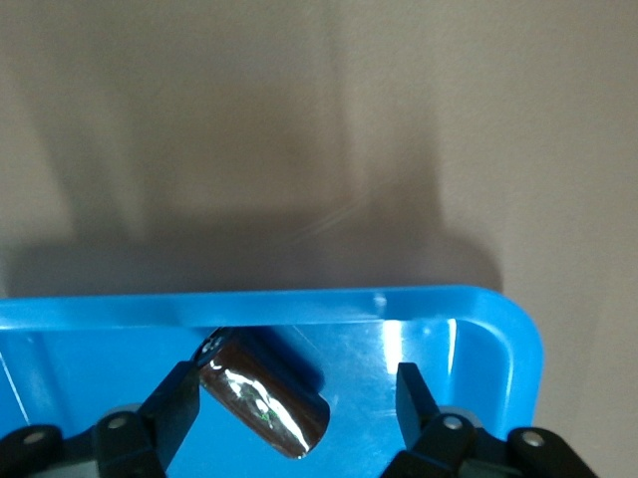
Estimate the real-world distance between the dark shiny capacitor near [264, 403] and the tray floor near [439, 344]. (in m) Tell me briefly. Roughly 0.081 meters.
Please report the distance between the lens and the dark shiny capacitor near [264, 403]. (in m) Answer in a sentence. The dark shiny capacitor near [264, 403] sits about 0.158 meters away.
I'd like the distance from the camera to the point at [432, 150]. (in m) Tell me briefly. Approximately 0.147 meters.
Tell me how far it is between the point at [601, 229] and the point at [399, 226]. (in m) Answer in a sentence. They're about 0.083 meters apart.
